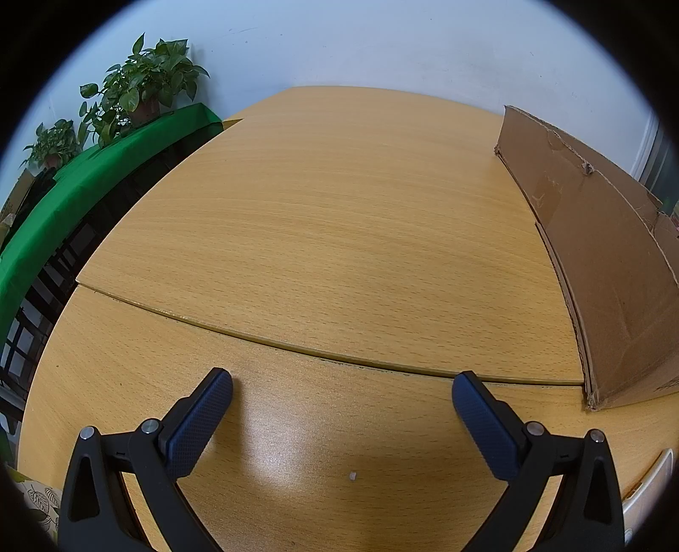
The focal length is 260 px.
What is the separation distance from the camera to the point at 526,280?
0.143 metres

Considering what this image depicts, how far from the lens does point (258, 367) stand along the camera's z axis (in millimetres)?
112

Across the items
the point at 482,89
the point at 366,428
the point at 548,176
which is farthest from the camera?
the point at 482,89

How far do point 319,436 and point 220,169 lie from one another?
0.263 m

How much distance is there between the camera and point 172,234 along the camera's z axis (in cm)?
17.0

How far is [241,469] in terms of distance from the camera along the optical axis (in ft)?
0.276

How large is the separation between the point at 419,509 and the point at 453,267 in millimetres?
131

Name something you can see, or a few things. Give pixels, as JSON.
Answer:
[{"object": "green cloth", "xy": [85, 191]}, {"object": "box", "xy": [603, 263]}]

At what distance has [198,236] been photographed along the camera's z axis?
0.167 meters

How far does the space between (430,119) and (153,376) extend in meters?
0.492

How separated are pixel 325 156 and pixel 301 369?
212 mm

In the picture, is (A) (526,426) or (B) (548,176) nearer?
(A) (526,426)

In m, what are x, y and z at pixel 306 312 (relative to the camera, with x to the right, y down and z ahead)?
(-0.017, 0.010, 0.129)

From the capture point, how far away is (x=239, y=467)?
8.4 cm

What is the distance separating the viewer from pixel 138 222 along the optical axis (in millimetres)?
184

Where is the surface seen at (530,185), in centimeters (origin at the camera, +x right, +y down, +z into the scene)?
(19.3, -11.0, 19.6)

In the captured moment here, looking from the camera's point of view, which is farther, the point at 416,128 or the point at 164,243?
the point at 416,128

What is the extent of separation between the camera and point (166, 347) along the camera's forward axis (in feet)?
0.381
